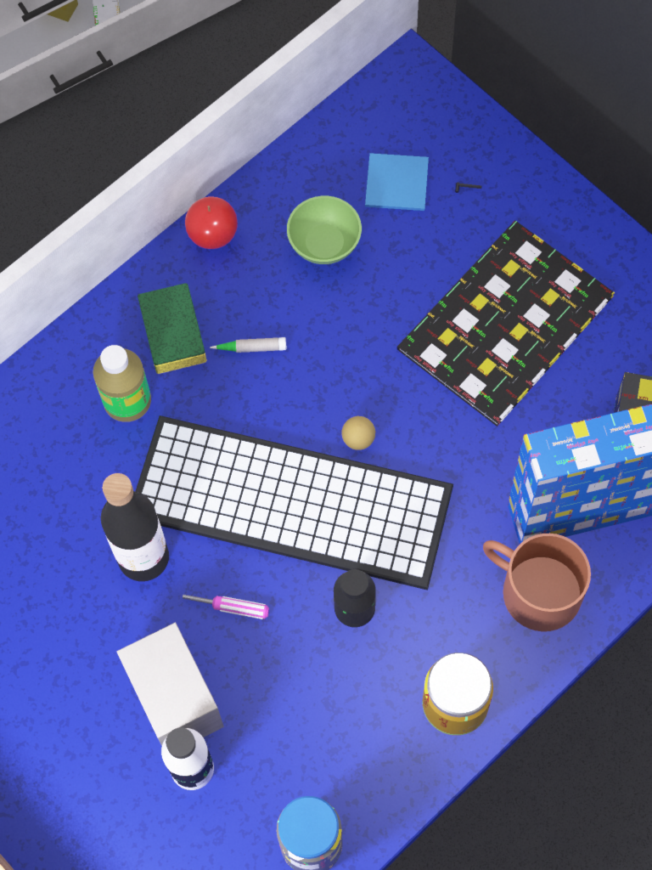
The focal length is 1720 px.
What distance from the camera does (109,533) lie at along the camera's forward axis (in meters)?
1.846

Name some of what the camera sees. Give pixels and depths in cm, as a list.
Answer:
- marker (254, 345): 207.0 cm
- screwdriver (234, 606): 194.6 cm

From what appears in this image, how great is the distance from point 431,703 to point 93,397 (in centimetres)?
56.2

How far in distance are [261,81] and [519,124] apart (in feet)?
1.160

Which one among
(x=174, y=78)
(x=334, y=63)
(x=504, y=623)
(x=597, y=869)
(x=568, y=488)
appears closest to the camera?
(x=568, y=488)

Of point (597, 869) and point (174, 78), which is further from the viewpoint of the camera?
point (174, 78)

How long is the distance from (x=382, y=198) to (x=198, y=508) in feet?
1.537

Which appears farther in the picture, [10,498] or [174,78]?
[174,78]

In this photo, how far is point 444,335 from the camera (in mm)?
2076

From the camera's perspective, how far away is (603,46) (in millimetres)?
2139

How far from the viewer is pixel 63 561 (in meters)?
1.986

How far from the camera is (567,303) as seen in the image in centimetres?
208.9

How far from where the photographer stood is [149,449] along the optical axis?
202.2cm

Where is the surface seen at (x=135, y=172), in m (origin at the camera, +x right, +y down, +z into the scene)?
(-0.224, -0.309, 2.019)

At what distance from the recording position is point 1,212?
9.666 ft

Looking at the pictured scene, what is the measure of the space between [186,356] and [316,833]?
0.604m

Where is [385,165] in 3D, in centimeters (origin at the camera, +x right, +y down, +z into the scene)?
(7.5, -34.1, 217.2)

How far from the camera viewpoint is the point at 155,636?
1.854m
